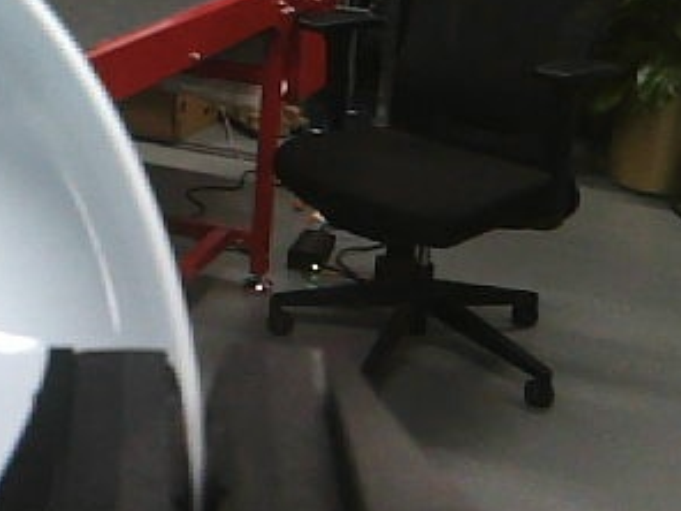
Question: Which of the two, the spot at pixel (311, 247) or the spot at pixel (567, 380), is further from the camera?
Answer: The spot at pixel (311, 247)

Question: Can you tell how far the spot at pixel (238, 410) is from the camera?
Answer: 0.11 meters

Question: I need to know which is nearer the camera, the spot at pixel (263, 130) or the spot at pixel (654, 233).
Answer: The spot at pixel (263, 130)

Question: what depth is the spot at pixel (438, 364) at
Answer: 2.48 meters

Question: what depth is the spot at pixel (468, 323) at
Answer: 2.44 meters

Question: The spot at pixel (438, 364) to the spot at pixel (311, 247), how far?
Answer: 0.53 meters

